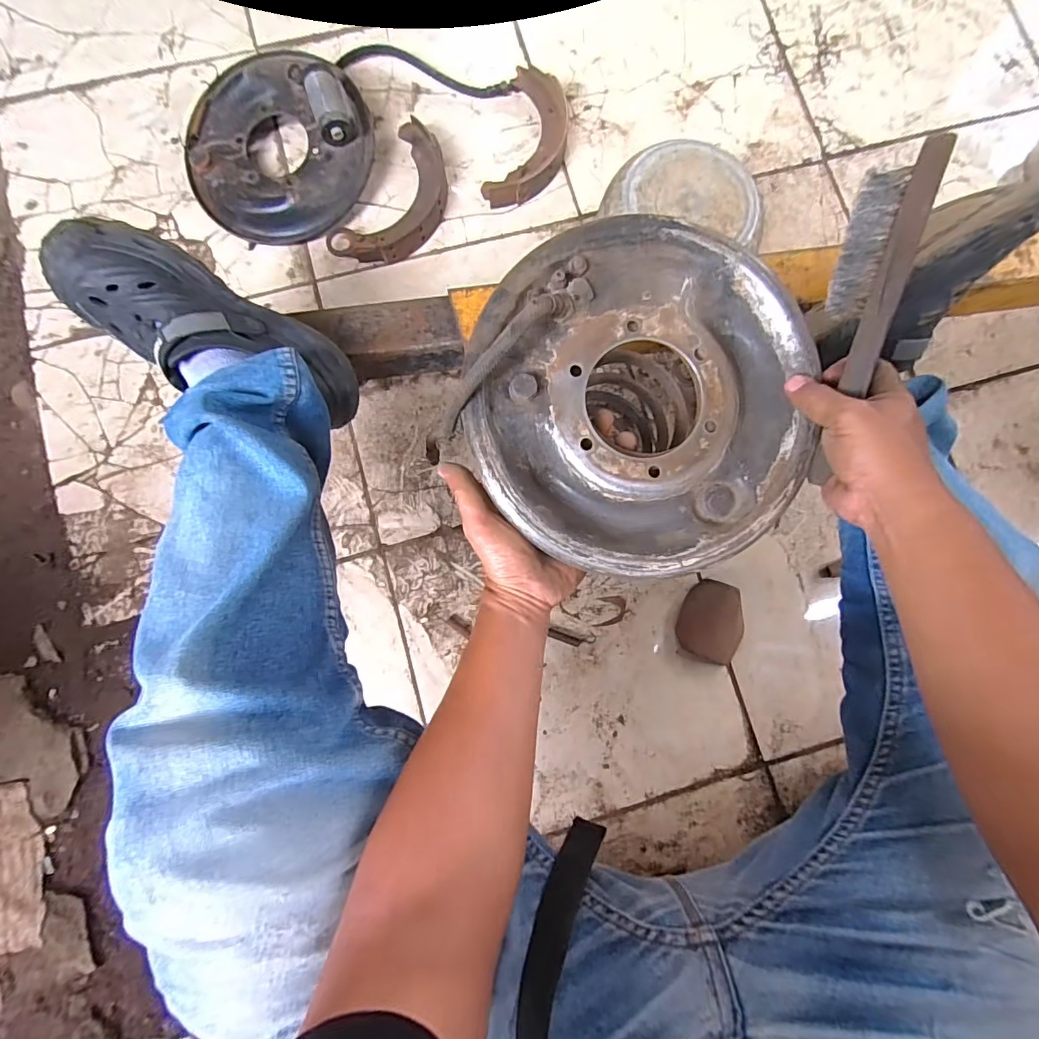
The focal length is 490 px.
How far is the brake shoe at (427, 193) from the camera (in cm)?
71.6
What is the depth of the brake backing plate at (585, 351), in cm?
36.9
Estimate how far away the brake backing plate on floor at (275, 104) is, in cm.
69.2
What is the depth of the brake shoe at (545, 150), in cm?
73.4
